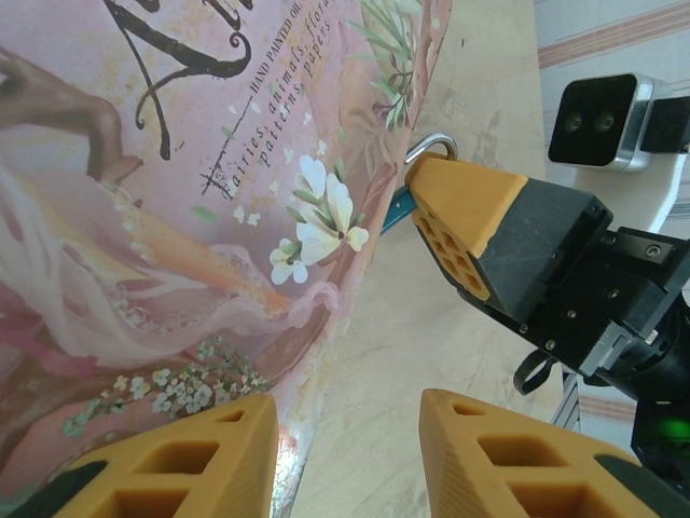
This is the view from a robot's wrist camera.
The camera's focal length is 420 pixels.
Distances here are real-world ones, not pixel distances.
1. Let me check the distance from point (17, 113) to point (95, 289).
Approx. 1.2 inches.
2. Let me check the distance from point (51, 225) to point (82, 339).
Approx. 0.8 inches.
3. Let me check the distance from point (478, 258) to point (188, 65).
Approx. 4.6 inches.
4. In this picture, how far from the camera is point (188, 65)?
Approx. 3.4 inches.
